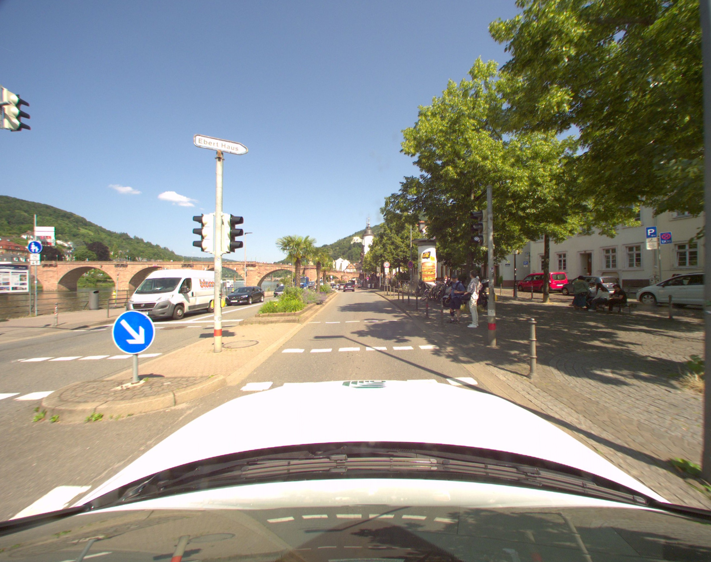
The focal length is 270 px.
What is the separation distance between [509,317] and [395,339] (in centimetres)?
532

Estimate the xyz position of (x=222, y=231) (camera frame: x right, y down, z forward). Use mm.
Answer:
(-3202, -1086, 6152)

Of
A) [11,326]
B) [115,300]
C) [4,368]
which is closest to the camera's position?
[4,368]

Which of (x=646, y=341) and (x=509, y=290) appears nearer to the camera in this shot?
(x=646, y=341)

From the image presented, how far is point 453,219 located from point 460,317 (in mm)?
5054

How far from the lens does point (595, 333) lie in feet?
22.3

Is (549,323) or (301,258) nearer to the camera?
(549,323)

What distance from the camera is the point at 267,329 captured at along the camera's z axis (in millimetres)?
8456

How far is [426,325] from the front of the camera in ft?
29.2

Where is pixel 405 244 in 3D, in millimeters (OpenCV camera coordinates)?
(5720, -4302, 33730)

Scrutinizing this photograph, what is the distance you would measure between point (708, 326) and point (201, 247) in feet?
23.9

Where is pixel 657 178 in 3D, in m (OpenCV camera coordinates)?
(3.53, -1.18, 3.16)

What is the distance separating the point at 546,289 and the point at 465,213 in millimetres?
8849

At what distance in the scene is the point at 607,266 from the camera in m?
23.3

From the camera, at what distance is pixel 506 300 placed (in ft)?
52.3

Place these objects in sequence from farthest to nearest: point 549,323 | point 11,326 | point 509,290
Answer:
point 509,290 > point 11,326 > point 549,323

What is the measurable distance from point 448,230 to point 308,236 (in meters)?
7.79

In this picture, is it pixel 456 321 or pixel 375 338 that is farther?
pixel 456 321

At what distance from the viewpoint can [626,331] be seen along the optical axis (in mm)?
7052

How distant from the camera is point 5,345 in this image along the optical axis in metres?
7.54

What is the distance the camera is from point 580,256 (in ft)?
83.6

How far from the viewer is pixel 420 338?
269 inches

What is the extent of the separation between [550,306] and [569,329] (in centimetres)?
611
